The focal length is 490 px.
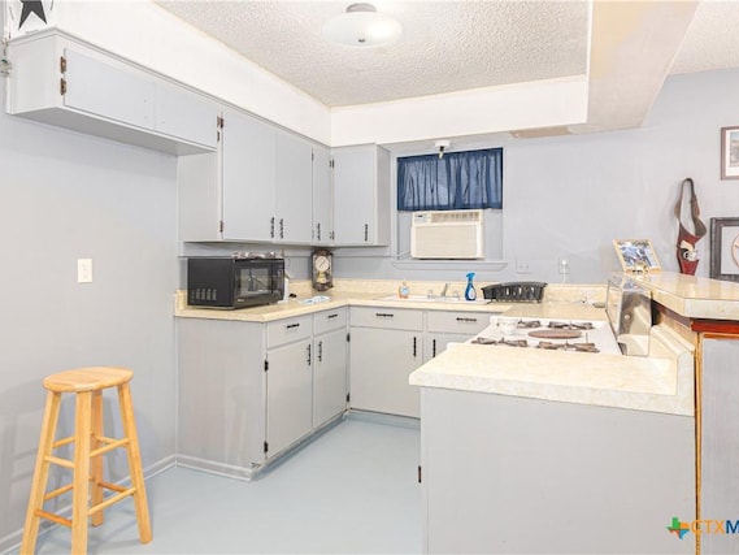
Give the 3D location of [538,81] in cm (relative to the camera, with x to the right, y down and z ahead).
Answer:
(118, -137, 342)

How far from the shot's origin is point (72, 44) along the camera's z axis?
199 centimetres

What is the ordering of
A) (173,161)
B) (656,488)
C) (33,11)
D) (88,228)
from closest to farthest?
(656,488) → (33,11) → (88,228) → (173,161)

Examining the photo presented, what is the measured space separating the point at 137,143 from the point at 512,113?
2.50 m

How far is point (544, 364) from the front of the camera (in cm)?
130

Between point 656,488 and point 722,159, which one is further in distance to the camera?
point 722,159

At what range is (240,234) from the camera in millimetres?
2992

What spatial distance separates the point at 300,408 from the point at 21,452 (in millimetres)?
1488

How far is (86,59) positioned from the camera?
2045 millimetres

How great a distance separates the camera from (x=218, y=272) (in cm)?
283

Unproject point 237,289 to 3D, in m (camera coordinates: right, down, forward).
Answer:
(-0.79, 0.07, 2.87)

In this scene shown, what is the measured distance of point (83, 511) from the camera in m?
1.83

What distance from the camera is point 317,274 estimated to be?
4.22 m

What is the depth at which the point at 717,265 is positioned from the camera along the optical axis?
320cm

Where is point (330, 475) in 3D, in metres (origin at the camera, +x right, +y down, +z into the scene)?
(-0.22, 1.14, 2.79)

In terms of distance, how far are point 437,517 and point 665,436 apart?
0.55m

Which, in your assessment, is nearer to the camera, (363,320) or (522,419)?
(522,419)

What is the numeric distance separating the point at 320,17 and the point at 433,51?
752 millimetres

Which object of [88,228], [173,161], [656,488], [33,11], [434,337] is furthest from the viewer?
[434,337]

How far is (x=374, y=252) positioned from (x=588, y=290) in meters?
1.72

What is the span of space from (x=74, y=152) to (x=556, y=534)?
8.10 feet

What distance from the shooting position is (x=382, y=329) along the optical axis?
3.64 m

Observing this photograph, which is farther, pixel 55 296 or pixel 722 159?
pixel 722 159
